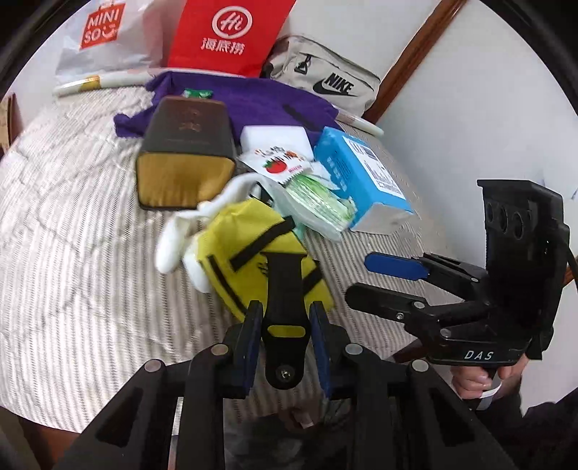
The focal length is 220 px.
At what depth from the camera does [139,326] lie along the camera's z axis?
4.79 inches

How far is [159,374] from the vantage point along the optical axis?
62mm

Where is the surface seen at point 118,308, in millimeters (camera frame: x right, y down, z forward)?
(-118, 40, 120)

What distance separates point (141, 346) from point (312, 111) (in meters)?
0.489

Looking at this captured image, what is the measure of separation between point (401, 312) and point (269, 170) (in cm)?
16.9

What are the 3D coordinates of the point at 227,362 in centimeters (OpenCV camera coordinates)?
(-2.2, 4.2, 7.5)

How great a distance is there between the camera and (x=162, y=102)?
0.163 m

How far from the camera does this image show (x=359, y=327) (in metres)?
0.198

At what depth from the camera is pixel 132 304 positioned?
0.416 feet

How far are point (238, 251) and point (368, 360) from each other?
107 millimetres

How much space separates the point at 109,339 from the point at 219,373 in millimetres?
103

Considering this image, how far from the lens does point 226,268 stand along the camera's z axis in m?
0.143

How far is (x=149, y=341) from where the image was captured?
0.393 feet

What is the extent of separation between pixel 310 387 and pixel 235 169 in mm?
181

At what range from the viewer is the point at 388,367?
7.1cm

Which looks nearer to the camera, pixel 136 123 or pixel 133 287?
pixel 133 287

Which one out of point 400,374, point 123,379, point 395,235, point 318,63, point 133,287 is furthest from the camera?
point 318,63

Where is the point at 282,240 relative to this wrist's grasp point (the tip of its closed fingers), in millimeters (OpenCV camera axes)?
(-2, -42, 33)

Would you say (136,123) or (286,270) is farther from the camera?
(136,123)

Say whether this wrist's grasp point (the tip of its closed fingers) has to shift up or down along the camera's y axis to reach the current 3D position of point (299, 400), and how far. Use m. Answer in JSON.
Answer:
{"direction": "down", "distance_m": 0.078}

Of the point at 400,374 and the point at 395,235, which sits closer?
the point at 400,374

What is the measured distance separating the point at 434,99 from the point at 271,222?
78.1 cm

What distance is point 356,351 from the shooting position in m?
0.077

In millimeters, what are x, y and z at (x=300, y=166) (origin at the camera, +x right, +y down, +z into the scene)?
(15, -88, 218)

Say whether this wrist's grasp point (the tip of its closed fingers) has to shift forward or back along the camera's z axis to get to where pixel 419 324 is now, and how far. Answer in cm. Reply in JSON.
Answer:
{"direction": "back", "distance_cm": 2.6}

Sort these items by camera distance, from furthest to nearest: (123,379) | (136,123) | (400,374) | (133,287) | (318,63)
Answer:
(318,63) → (136,123) → (133,287) → (123,379) → (400,374)

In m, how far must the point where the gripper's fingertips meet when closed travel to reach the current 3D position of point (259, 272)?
0.035
